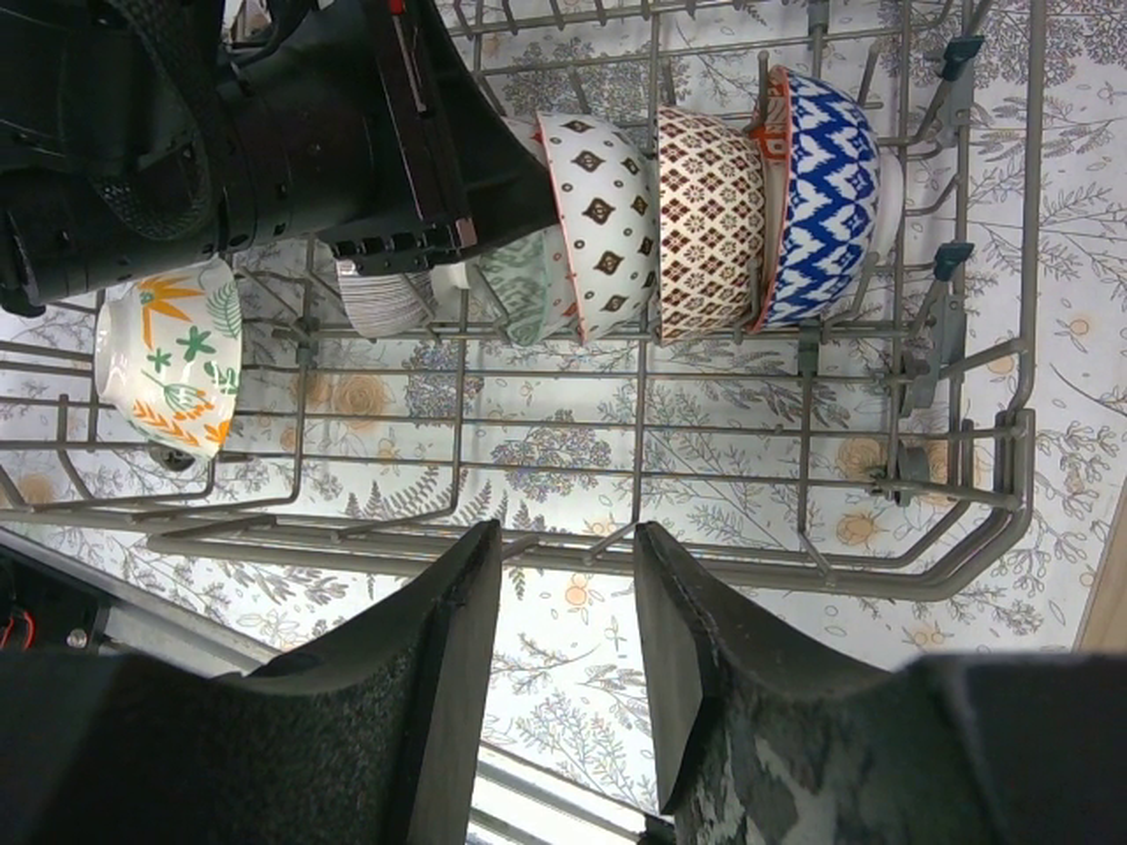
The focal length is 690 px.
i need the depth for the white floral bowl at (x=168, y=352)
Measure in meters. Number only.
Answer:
0.361
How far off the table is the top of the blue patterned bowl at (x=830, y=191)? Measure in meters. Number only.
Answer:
0.146
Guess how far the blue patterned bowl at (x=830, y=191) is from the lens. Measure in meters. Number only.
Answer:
0.264
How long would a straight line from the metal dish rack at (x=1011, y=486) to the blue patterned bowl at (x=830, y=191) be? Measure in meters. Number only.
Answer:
0.126
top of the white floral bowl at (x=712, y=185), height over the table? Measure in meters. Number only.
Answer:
0.136
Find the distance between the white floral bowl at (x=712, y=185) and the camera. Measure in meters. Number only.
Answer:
0.285
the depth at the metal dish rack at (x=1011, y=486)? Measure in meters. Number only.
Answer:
0.233
